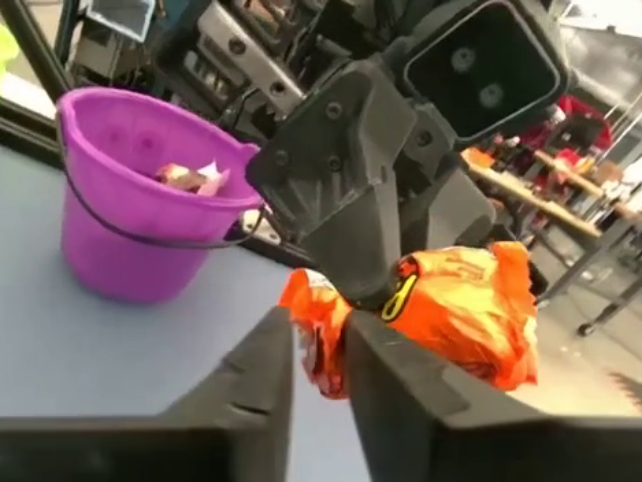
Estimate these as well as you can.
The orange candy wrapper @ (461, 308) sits 3cm from the gripper's fingertips.
